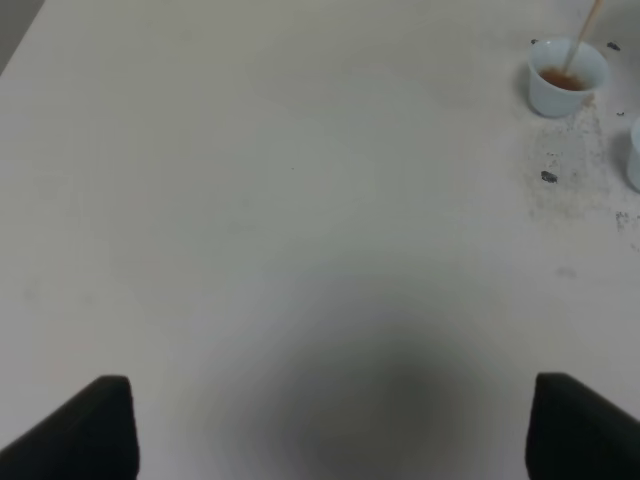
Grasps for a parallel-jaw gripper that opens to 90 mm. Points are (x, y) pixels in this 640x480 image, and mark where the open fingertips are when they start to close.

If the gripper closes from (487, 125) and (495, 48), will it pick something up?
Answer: No

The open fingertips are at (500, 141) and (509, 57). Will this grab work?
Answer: No

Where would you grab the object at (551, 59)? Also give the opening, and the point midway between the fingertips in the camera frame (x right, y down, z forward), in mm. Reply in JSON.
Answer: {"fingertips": [[504, 71], [607, 111]], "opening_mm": 80, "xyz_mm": [172, -114, 458]}

